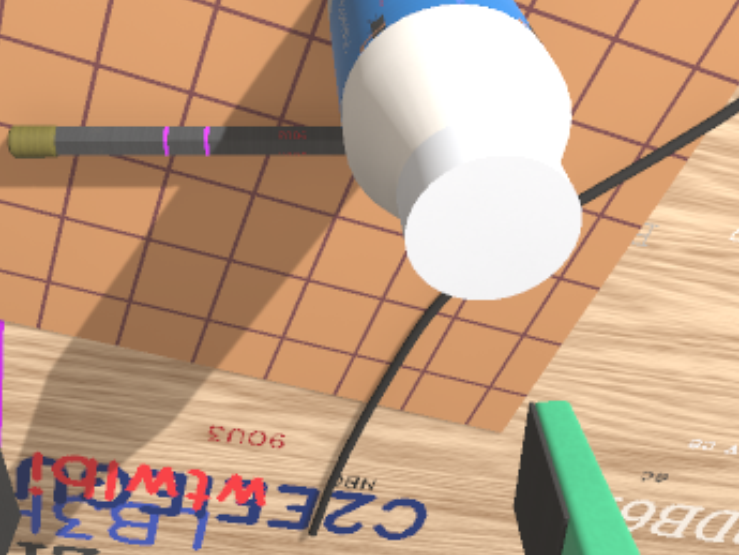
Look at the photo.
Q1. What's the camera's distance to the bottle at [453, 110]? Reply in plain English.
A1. About 5.7 inches.

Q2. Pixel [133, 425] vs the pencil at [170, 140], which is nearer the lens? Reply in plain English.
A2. The pencil at [170, 140] is closer.

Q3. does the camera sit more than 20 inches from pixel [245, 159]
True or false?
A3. False

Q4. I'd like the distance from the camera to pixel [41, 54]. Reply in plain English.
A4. Estimated at 9.1 inches.

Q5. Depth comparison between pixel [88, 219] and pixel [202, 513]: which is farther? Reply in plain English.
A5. Pixel [202, 513] is farther.

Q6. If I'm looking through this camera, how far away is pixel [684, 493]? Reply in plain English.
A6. I'd estimate 15.0 inches.

